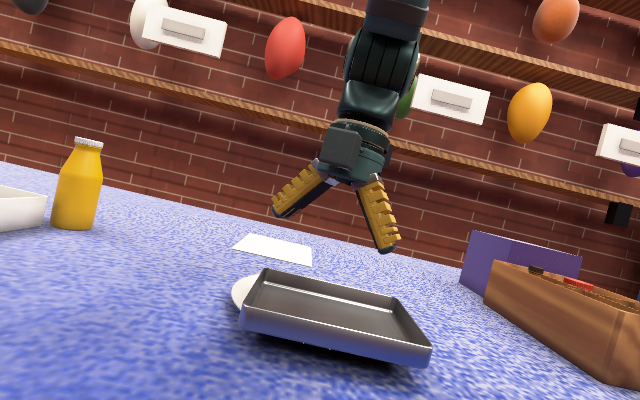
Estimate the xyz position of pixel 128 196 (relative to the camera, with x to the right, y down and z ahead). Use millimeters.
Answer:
(-701, -13, 1136)

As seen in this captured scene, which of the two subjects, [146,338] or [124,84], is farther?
[124,84]

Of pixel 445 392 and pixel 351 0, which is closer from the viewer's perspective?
pixel 445 392

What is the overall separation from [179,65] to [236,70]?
0.386m

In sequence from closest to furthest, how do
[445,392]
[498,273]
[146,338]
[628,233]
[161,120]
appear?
1. [146,338]
2. [445,392]
3. [498,273]
4. [161,120]
5. [628,233]

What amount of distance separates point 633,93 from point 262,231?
2514 millimetres

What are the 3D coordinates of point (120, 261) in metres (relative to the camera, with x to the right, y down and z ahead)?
(-0.328, 0.101, 0.511)

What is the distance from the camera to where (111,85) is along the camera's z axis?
2.106m

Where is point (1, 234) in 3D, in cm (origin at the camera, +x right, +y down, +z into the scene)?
(-51.6, 5.6, 50.3)

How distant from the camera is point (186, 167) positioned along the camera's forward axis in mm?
2151

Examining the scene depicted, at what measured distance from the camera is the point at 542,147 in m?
2.238

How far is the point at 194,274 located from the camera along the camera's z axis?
0.532 metres

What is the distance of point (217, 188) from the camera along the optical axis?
216.5 centimetres

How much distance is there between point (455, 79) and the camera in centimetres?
219.2

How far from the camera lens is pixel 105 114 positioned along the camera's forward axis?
6.935 ft

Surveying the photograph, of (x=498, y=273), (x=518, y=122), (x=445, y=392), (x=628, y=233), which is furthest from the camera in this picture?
(x=628, y=233)

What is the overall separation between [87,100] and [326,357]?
2.502 metres

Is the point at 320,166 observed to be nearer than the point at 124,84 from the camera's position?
Yes

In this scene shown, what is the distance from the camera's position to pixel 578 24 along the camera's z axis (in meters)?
2.206

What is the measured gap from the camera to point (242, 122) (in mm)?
2150

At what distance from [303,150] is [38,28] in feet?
6.353

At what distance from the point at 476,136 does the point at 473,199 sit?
45.0 centimetres

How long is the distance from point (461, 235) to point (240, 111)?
176.3 cm
